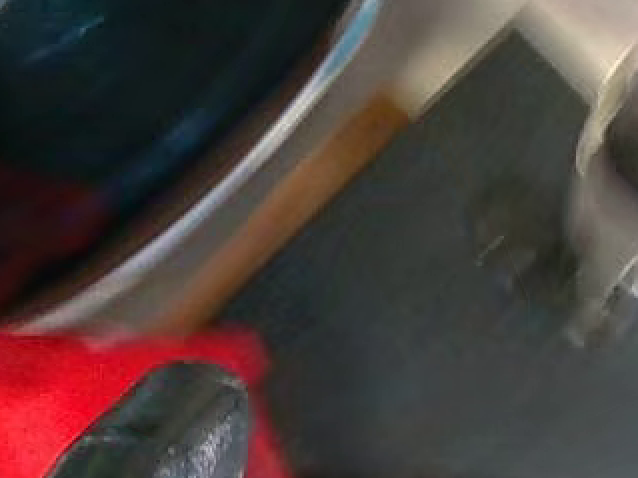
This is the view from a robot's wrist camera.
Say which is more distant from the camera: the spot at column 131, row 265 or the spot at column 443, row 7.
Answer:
The spot at column 443, row 7.
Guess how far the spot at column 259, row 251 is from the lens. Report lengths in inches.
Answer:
33.6 inches.
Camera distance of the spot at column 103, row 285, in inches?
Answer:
26.2 inches.
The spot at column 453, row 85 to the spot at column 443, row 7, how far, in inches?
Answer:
4.7 inches.
